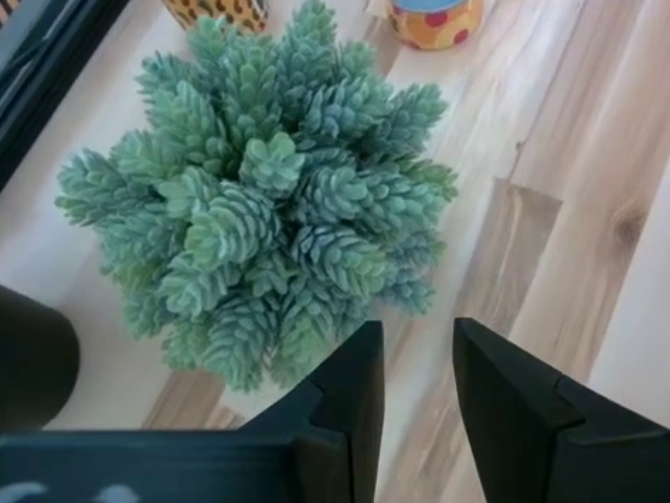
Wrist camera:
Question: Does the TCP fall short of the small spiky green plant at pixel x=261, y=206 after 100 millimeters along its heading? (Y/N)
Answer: N.

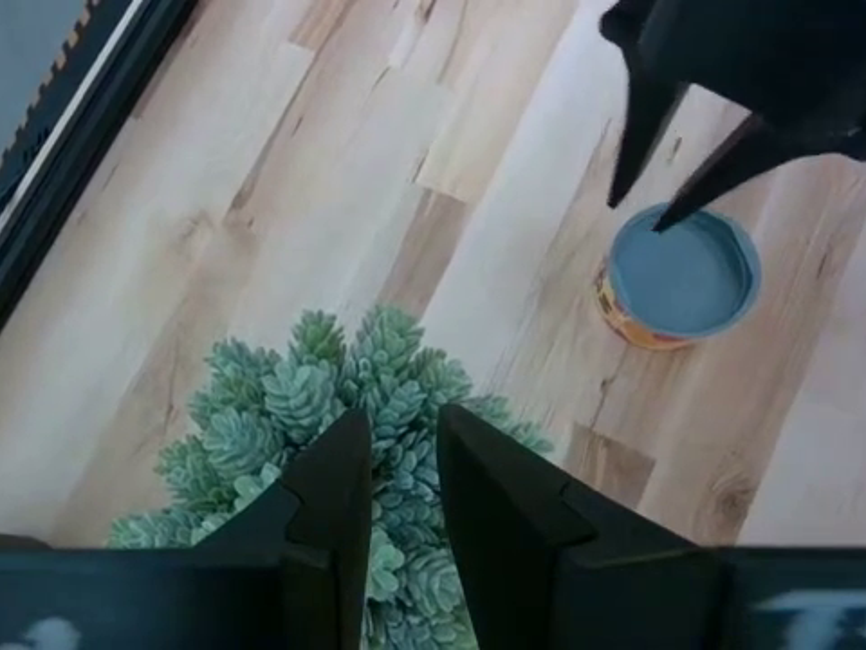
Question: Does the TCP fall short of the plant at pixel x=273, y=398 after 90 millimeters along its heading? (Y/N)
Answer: N.

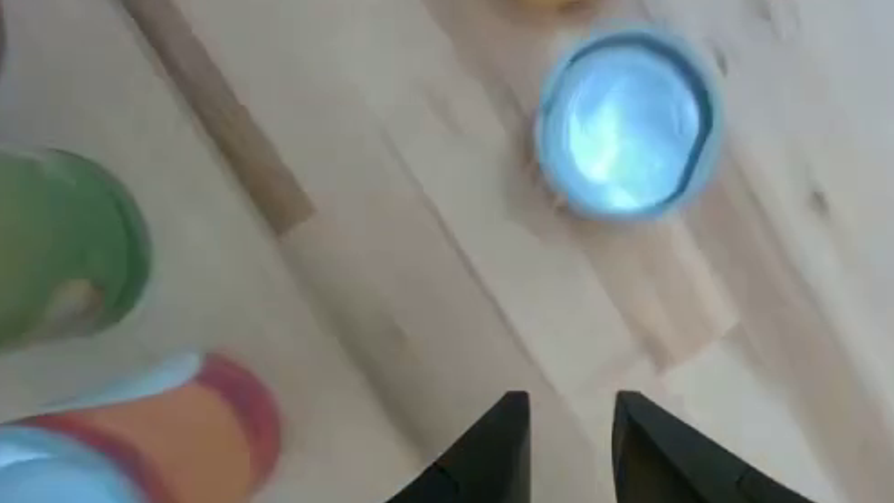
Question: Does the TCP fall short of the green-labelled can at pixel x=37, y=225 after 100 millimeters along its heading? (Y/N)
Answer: N.

